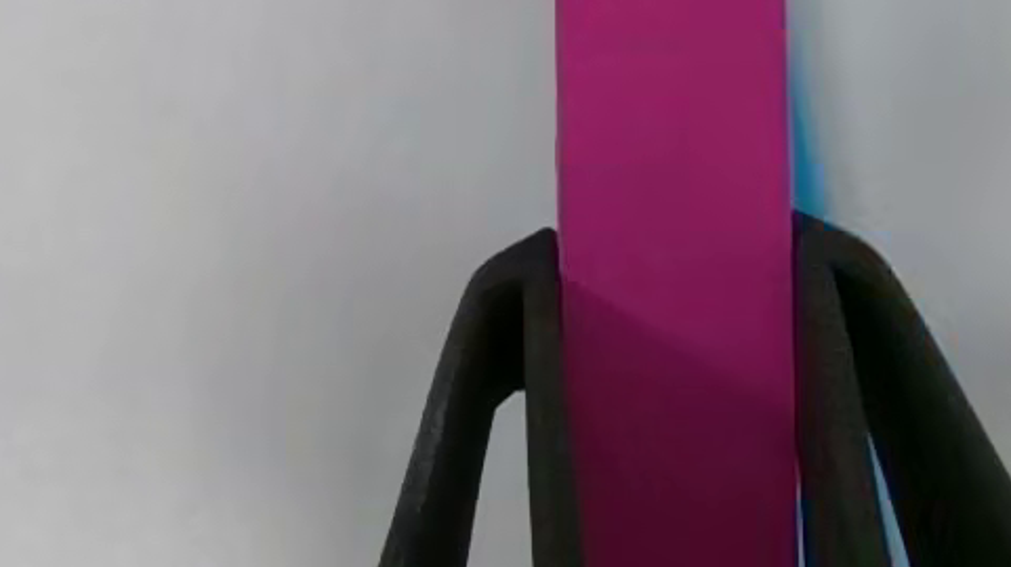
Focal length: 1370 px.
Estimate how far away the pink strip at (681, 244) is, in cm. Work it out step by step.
Real size ~ 2.1 cm
Opposite edges: (557, 247), (793, 242)
Size in pixels = sqrt((793 - 557)**2 + (247 - 242)**2) = 236 px
Depth = focal length * real size / size in pixels = 1370 * 2.1 / 236 = 12.2 cm
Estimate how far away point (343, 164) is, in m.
0.19
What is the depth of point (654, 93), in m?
0.12
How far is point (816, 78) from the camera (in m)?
0.19
